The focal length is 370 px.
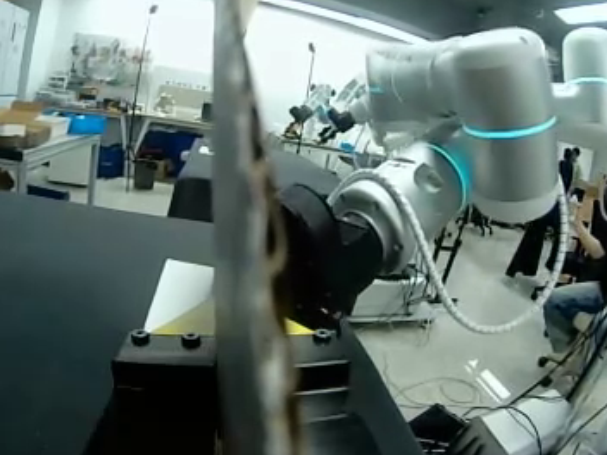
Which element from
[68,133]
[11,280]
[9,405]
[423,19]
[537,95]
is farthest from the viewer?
[423,19]

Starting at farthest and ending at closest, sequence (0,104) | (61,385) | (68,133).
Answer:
1. (0,104)
2. (68,133)
3. (61,385)

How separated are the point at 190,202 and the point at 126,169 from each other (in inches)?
124.16

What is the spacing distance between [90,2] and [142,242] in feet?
15.864

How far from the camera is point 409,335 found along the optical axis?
1.913 m

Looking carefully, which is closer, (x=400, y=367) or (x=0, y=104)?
(x=400, y=367)

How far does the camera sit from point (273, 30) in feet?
13.993

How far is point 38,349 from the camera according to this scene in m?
0.274

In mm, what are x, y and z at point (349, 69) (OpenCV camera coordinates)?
(705, -2155, 4712)

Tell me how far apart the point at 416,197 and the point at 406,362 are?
1536 mm

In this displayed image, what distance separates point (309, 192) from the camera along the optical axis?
0.923 ft

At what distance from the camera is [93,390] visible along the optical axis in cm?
26.0

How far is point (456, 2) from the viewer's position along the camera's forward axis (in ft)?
14.310

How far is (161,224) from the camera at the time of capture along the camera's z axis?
2.229ft

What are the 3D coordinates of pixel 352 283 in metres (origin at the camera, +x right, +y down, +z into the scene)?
(0.044, 0.049, 0.313)

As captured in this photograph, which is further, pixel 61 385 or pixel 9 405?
pixel 61 385

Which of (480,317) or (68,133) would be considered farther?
(480,317)

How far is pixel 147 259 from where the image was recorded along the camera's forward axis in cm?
52.7

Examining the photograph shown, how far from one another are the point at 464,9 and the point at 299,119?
4.305 metres

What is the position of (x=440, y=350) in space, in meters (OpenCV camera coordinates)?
(0.761, 0.678, 1.803)

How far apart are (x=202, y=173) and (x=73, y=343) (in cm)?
96.5

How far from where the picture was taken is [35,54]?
10.128 ft

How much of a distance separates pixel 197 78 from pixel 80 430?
4.667m
